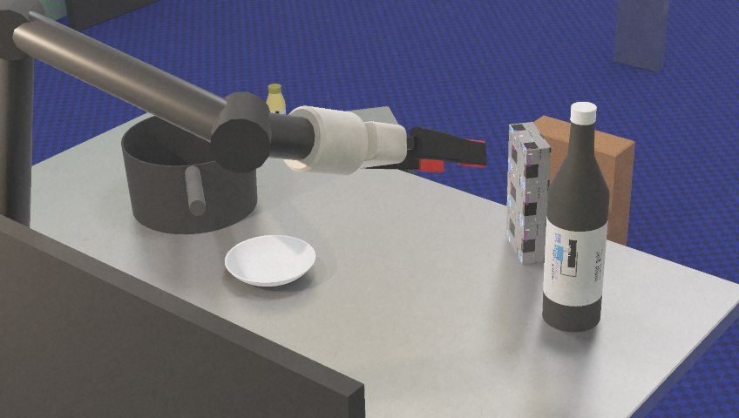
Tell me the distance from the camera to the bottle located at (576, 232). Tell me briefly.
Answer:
Estimated at 5.0 ft.
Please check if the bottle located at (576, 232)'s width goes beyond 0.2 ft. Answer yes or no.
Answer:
yes
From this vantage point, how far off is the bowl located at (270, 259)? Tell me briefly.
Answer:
It's roughly 5.8 ft from the lens.
